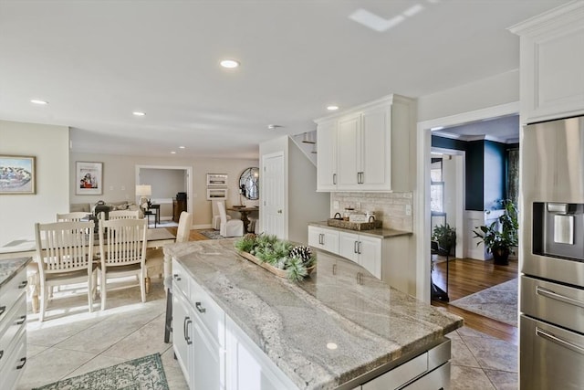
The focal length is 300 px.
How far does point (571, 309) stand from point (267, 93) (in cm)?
290

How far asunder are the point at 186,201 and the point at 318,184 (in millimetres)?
7954

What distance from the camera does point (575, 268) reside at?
1575 millimetres

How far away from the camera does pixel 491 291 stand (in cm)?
401

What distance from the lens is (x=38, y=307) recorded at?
11.4 feet

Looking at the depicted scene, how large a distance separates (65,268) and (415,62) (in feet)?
13.2

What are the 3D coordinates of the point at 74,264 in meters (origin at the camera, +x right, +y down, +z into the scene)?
(-2.43, 0.77, 3.33)

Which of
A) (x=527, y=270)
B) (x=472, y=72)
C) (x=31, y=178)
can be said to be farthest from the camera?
(x=31, y=178)

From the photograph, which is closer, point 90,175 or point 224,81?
point 224,81

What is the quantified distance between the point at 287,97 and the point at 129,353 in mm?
2891

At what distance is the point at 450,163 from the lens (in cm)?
602

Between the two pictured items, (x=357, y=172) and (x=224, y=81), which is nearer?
(x=224, y=81)

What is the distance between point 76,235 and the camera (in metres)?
3.29

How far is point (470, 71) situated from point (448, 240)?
11.5 ft

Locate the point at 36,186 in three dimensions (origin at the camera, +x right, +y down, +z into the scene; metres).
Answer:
(-3.81, -0.12, 4.44)

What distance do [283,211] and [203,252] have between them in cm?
357

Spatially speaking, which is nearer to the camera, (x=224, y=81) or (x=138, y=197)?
(x=224, y=81)

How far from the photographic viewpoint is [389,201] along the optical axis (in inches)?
148

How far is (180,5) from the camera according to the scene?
163cm

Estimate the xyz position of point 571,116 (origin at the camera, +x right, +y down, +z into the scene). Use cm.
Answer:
(151, -42, 161)

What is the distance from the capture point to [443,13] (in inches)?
67.3

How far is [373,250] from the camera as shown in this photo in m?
3.30

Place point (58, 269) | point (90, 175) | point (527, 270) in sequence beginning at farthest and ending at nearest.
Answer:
point (90, 175), point (58, 269), point (527, 270)
